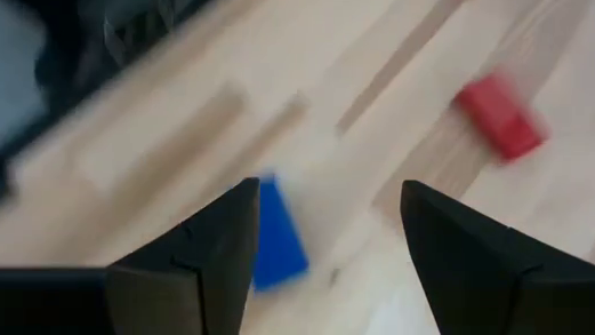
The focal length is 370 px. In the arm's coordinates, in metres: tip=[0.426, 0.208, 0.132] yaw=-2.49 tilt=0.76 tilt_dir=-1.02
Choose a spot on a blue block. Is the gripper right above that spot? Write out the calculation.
Blue block: pixel (274, 234)
Spot straight below the gripper: (293, 240)
Gap right in the picture ≈ -0.013 m
Gap up in the picture ≈ 0.003 m
Picture right, in the arm's axes = (cos(yaw), sin(yaw)) = (cos(-2.49), sin(-2.49)) = (-0.795, -0.606)
Picture up, in the arm's axes = (-sin(yaw), cos(yaw)) = (0.606, -0.795)
Move = gap right × picture right + gap up × picture up = -0.013 × (-0.795, -0.606) + 0.003 × (0.606, -0.795) = (0.012, 0.005) m
Target = tip + move = (0.426, 0.208) + (0.012, 0.005) = (0.438, 0.213) m
Distance to move = √(0.012² + 0.005²) = 0.013 m
Lined up (within 0.02 m)? 0.013 < 0.02, so yes
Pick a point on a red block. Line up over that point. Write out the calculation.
Red block: pixel (499, 118)
Spot straight below the gripper: (293, 240)
Gap right in the picture ≈ 0.151 m
Gap up in the picture ≈ 0.089 m
Picture right, in the arm's axes = (cos(yaw), sin(yaw)) = (cos(-2.49), sin(-2.49)) = (-0.795, -0.606)
Picture up, in the arm's axes = (-sin(yaw), cos(yaw)) = (0.606, -0.795)
Move = gap right × picture right + gap up × picture up = 0.151 × (-0.795, -0.606) + 0.089 × (0.606, -0.795) = (-0.066, -0.162) m
Target = tip + move = (0.426, 0.208) + (-0.066, -0.162) = (0.360, 0.046) m
Distance to move = √((-0.066)² + (-0.162)²) = 0.175 m
Lined up to begin with (within 0.02 m)? 0.175 ≥ 0.02, so no
